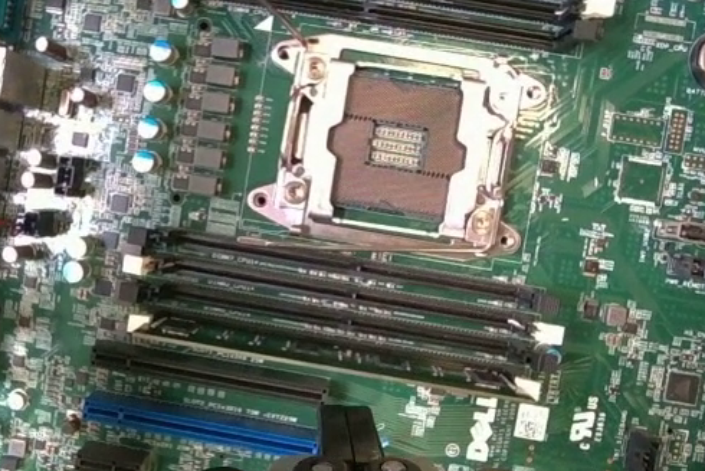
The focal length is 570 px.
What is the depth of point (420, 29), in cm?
21.1
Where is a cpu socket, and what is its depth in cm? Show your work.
Pixel: (400, 130)
Edges: (285, 130), (507, 167)
Apparent span = √((507 − 285)² + (167 − 130)²) = 225 px
True span ≈ 8.3 cm
Depth = focal length × true span ÷ apparent span = 570 × 8.3 ÷ 225 = 21.0 cm
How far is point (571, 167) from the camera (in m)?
0.212
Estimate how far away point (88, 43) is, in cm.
22.0
